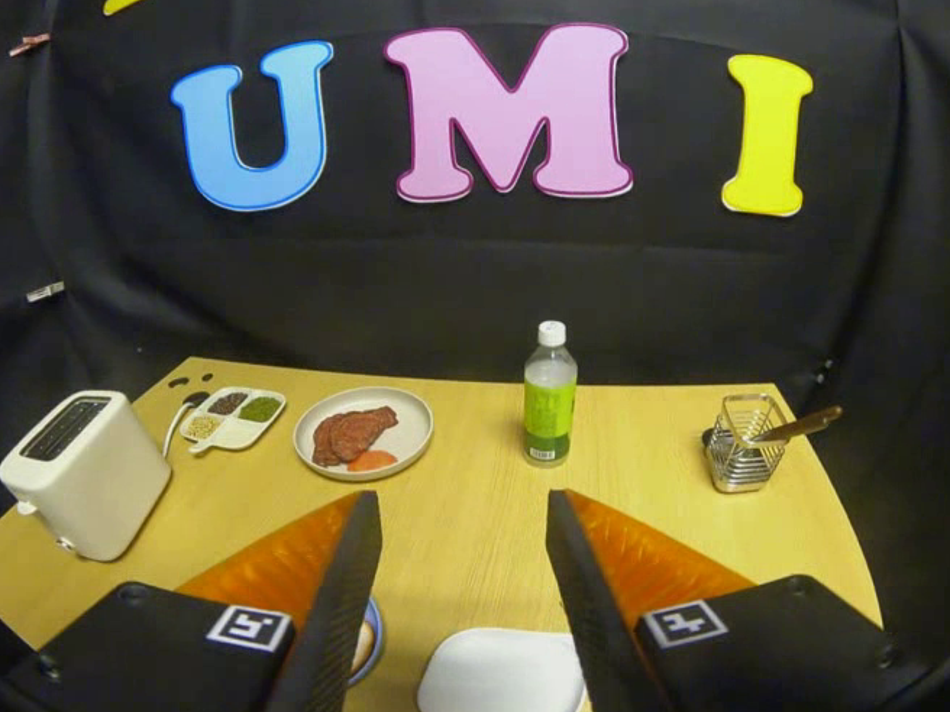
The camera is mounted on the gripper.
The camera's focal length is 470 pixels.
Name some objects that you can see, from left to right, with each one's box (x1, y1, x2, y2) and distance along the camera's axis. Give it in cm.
1. colorful letter cutout: [171, 41, 333, 213]; 66.8 cm
2. orange food slice: [175, 493, 361, 632]; 9.3 cm
3. white divided tray: [180, 386, 285, 453]; 66.5 cm
4. round white plate: [293, 386, 433, 482]; 64.7 cm
5. brown steak: [311, 405, 398, 466]; 63.0 cm
6. colorful letter cutout: [385, 25, 633, 203]; 60.2 cm
7. green labeled plastic bottle: [524, 320, 578, 463]; 51.4 cm
8. orange food slice: [565, 489, 754, 630]; 9.3 cm
9. wire basket: [705, 394, 791, 493]; 46.8 cm
10. colorful letter cutout: [721, 55, 812, 216]; 54.7 cm

